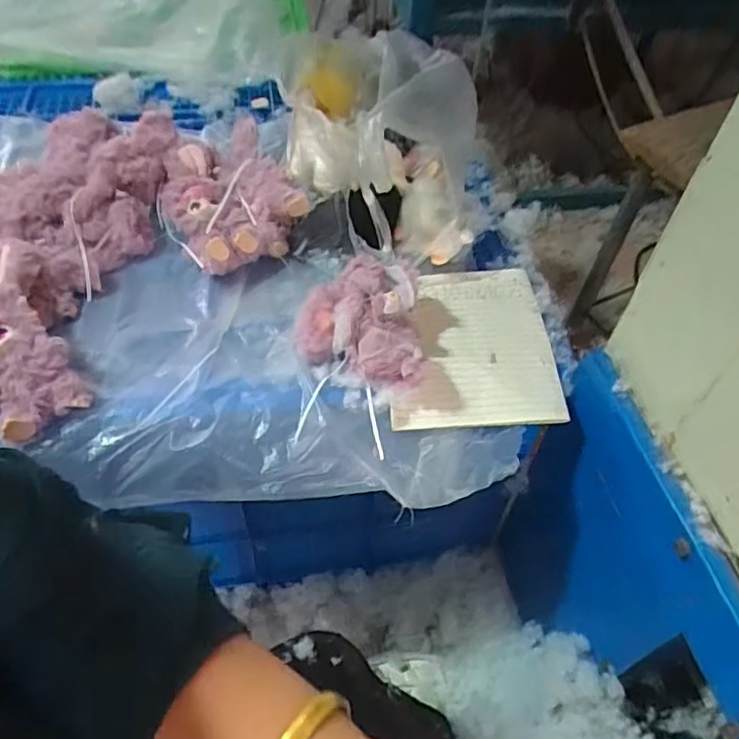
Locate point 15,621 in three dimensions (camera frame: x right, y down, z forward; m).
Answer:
(-0.149, 0.106, 0.264)

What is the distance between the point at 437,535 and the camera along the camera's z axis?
889 mm

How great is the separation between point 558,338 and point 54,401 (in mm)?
485

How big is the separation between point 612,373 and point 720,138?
0.714 feet

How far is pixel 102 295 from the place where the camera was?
65.6 centimetres

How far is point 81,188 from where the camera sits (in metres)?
0.689

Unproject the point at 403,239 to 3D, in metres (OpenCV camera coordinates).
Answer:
(0.038, -0.143, 0.692)

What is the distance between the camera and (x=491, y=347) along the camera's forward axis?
0.633m

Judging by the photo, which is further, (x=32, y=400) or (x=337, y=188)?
(x=337, y=188)

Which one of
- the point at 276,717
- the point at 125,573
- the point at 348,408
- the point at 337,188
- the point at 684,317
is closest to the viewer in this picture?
the point at 276,717

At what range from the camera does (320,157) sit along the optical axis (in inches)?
25.69

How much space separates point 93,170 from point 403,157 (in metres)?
0.383

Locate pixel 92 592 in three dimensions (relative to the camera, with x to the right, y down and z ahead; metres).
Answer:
(-0.126, 0.102, 0.285)

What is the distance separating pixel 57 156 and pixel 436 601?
0.776 m

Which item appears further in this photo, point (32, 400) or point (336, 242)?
point (336, 242)

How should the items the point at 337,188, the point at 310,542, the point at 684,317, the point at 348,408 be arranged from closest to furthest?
the point at 684,317 < the point at 348,408 < the point at 337,188 < the point at 310,542

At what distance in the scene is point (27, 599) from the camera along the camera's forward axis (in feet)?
0.890

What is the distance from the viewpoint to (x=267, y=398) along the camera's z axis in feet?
1.926

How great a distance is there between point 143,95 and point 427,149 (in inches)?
16.16

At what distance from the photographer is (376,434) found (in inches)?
22.62

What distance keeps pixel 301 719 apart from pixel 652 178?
39.77 inches

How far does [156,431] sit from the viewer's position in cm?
55.4
